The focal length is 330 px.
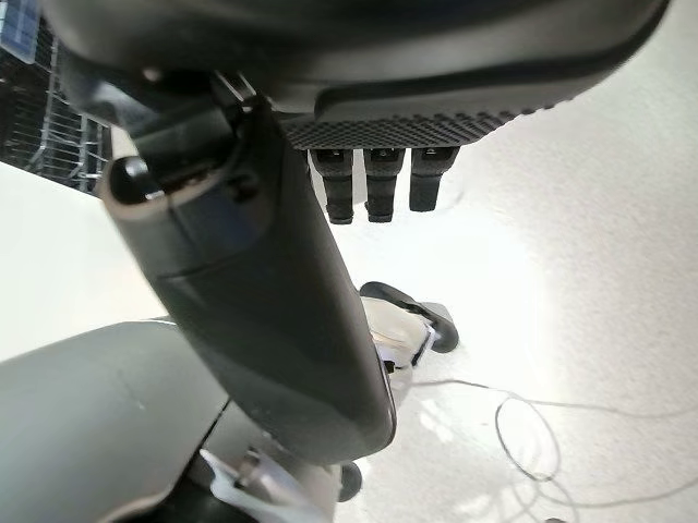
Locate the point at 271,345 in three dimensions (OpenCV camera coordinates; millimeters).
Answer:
(-15, 15, 64)

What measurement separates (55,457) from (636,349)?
746 millimetres

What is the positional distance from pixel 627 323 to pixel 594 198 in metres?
0.229

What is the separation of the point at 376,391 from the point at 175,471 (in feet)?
0.173

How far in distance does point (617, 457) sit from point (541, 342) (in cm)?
21.7

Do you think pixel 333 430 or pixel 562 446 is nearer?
pixel 333 430

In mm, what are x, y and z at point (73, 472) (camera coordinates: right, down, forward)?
(-53, 39, 63)

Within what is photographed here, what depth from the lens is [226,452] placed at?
3.21 inches

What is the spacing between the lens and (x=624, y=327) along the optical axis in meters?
0.562

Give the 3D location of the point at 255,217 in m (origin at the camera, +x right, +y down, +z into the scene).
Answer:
(-0.014, -0.008, 0.051)

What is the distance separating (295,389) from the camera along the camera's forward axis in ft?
0.243

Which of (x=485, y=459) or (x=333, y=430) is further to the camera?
(x=485, y=459)

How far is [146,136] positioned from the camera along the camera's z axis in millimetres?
49

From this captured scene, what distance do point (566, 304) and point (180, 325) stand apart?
26.73 inches

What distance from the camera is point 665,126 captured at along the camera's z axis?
588 mm

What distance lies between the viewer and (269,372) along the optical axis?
0.224 feet

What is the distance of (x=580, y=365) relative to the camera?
0.567 m

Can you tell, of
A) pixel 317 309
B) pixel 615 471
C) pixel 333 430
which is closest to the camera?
pixel 317 309

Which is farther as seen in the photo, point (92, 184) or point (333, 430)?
point (92, 184)

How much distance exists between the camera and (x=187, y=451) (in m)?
0.077

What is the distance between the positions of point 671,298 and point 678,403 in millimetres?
176

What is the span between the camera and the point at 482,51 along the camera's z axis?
4.9 cm

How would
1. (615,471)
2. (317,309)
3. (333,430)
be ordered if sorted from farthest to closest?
(615,471) → (333,430) → (317,309)
